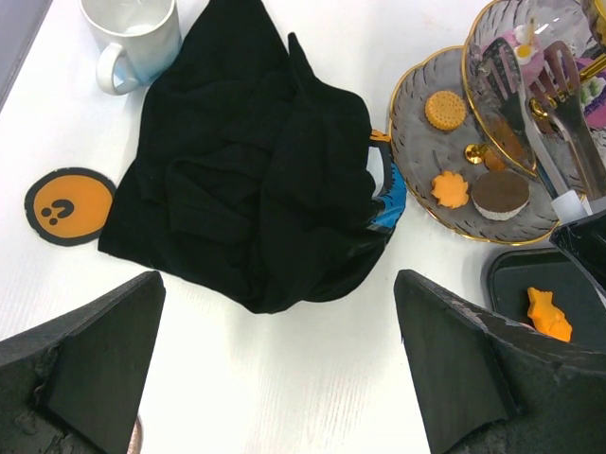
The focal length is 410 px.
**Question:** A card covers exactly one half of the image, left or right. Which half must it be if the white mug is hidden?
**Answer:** left

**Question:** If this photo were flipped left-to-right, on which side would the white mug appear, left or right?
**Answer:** right

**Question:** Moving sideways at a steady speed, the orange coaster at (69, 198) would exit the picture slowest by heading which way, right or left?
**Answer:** right

